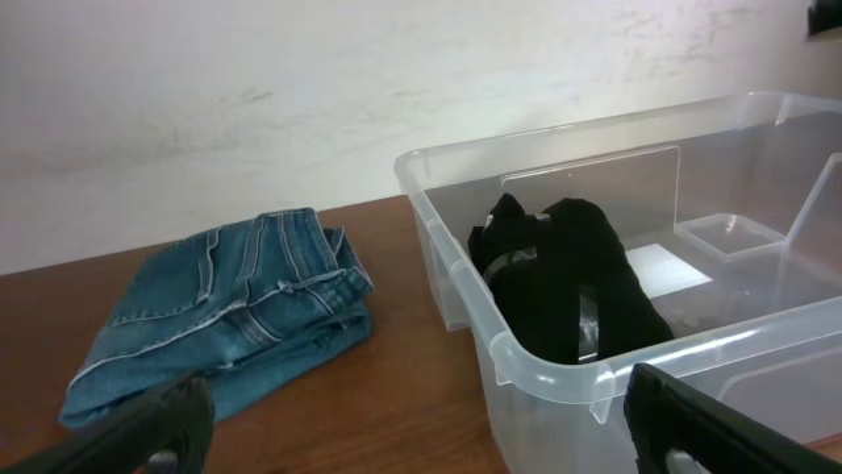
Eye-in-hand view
How far apart are the jaw tips and the blue jeans at [241, 308]?
Options: 48.8 cm | 25.4 cm
Answer:
25.4 cm
Is the black garment at [574, 238] to your left, gripper-wise?
Options: Yes | No
Answer:
No
Measured only along the gripper's pointing direction, how far away from the fingertips is the black garment at [574, 238]?
Options: 43.8 cm | 23.6 cm
Answer:
23.6 cm
